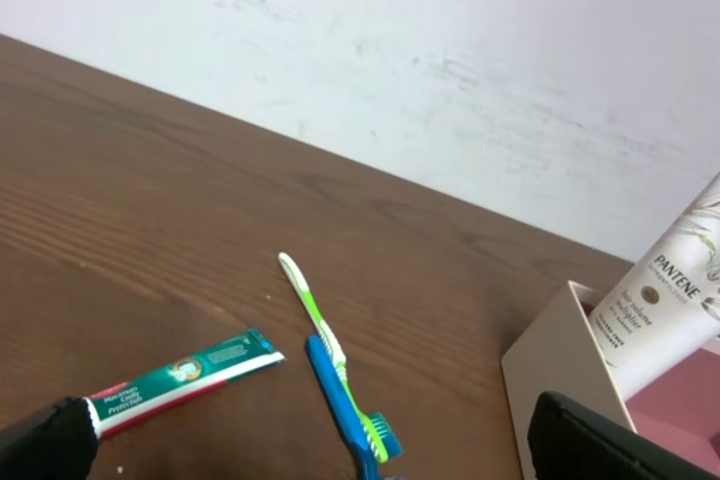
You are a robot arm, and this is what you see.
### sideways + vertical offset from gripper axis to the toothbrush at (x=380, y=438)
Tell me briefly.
Shift 1.9 inches to the right and 5.7 inches down.

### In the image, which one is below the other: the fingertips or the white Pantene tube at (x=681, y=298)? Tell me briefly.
In the image, the fingertips are below the white Pantene tube at (x=681, y=298).

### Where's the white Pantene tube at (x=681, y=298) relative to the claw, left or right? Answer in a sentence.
To center on the white Pantene tube at (x=681, y=298), the arm must translate right.

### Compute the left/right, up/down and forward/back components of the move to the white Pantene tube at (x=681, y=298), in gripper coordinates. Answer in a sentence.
The gripper should go 8.2 inches to the right, 2.3 inches down and 5.6 inches forward.

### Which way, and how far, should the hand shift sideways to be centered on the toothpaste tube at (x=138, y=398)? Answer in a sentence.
To line the gripper up with the toothpaste tube at (x=138, y=398), it needs to move 3.3 inches to the left.

